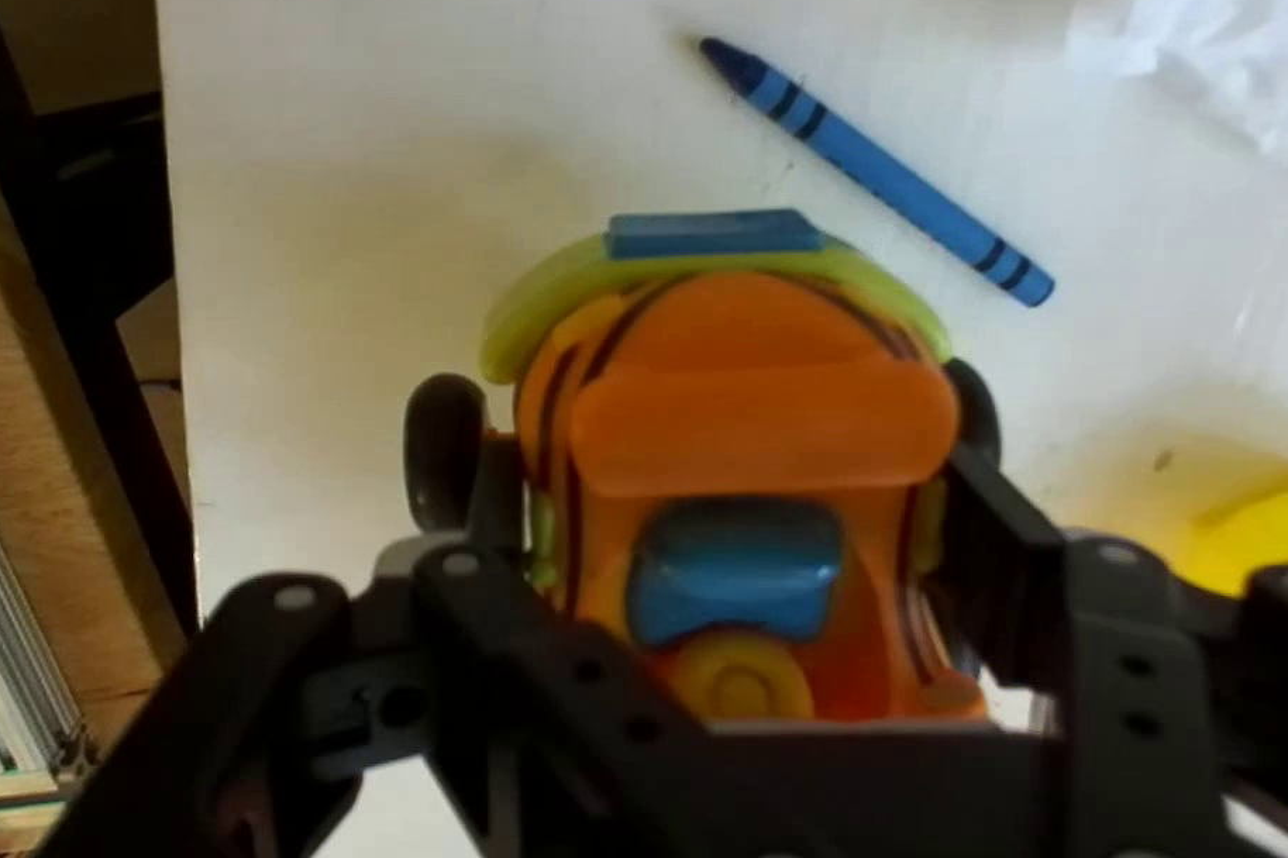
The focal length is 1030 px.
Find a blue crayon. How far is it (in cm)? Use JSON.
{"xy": [885, 176], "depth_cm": 19.8}
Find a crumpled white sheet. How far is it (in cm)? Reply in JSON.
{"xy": [1252, 13], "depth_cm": 17.9}
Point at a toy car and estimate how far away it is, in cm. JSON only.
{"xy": [758, 434], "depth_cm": 13.8}
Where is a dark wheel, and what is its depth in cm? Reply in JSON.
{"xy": [446, 452], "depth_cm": 16.7}
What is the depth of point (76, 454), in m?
0.466
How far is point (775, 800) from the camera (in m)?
0.078
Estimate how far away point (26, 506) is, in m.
0.471
